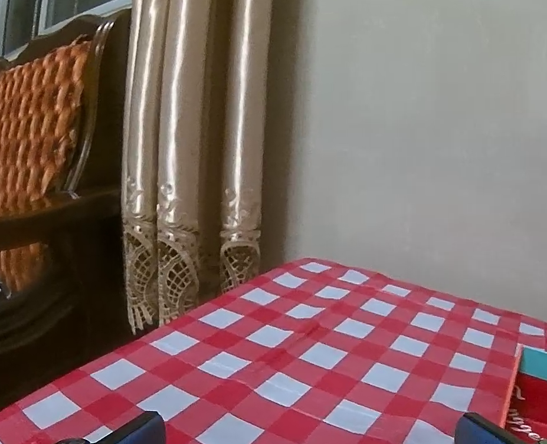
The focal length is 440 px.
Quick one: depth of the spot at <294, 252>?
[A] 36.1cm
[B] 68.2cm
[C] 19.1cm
[B] 68.2cm
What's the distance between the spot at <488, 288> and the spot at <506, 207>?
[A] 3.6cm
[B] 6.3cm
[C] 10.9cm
[C] 10.9cm
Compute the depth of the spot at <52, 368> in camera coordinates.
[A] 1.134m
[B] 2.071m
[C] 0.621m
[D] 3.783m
[C] 0.621m
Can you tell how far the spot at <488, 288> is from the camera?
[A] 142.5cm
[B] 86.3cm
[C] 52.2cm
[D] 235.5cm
[C] 52.2cm
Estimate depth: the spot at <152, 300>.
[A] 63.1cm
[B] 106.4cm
[A] 63.1cm
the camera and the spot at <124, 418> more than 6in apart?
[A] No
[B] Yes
[B] Yes
